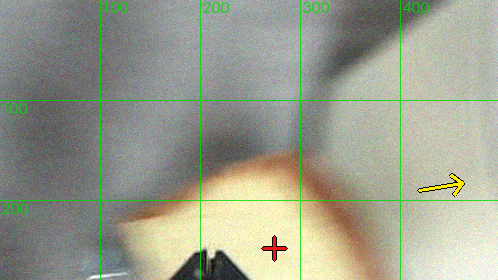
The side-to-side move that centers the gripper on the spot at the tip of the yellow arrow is 9.6 centimetres to the right.
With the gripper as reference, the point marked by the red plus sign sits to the right.
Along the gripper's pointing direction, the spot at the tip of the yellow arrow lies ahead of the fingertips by 11.7 centimetres.
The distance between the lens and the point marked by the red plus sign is 26.4 centimetres.
